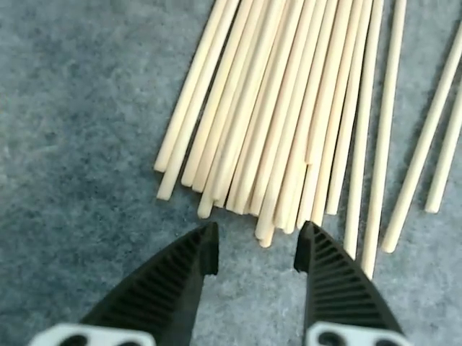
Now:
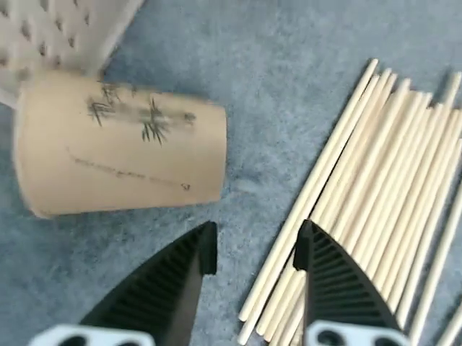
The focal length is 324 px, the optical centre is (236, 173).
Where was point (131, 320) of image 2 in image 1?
on the gripper
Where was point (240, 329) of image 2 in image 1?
[160, 183]
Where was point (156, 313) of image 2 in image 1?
on the gripper
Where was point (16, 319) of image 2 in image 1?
out of view
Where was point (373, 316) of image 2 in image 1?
on the gripper
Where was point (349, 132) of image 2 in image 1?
out of view
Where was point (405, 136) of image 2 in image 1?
out of view
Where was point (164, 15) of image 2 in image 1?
out of view
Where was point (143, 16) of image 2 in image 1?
out of view
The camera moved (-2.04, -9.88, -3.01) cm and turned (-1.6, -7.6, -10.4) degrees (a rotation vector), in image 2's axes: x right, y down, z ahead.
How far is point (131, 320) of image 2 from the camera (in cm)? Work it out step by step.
Same point in image 1: it moves with the camera, so can't triangulate
Depth ≈ 8.1 cm
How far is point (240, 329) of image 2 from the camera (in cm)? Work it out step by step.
Same point in image 1: (160, 183)
Lens distortion: small
Without the rotation = (160, 183) rotated by (1.6, 7.6, 10.4) degrees = (204, 164)
Shift in y = 164 − 329 = -165 px
Pixels from centre = 164 − 173 = -9 px
Depth = (focal length × move down − pixels from centre × move ahead) ÷ shift = (324 × (-9.88) − (-9) × (-3.01)) ÷ (-165) = (-3201.12 − 27.09) ÷ (-165) = -3228.21 ÷ (-165) = 19.6 cm
